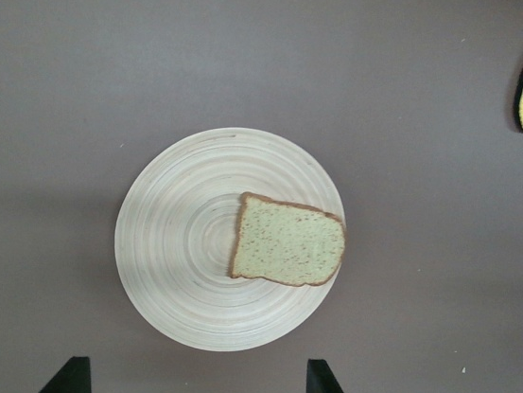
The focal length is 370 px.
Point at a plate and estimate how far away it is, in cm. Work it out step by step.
Location: (177, 219)
Edges: (212, 349), (243, 128)
Apparent size = √((243 − 212)² + (349 − 128)²) = 223 px
Physical size ≈ 29.6 cm
Distance from the camera = focal length × physical size ÷ apparent size = 370 × 29.6 ÷ 223 = 49.1 cm
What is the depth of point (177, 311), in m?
0.493
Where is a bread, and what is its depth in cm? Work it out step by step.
Location: (288, 242)
Edges: (237, 234), (343, 251)
Apparent size = √((343 − 237)² + (251 − 234)²) = 107 px
Physical size ≈ 13.9 cm
Distance from the camera = focal length × physical size ÷ apparent size = 370 × 13.9 ÷ 107 = 48.1 cm
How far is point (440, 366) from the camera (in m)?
0.622
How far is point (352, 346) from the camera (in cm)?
58.2
